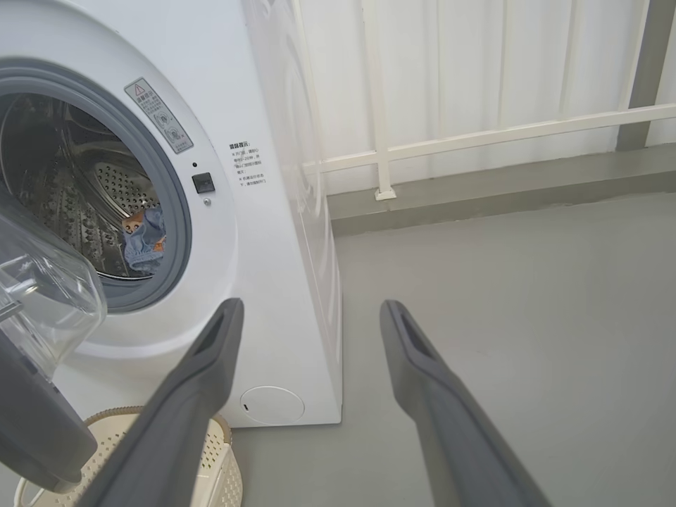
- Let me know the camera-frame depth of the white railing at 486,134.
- 106.4 cm
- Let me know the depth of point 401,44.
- 96.6 cm
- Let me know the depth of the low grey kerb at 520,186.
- 108.6 cm
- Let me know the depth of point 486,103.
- 105.4 cm
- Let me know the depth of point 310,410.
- 53.2 cm
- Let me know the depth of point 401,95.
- 103.4 cm
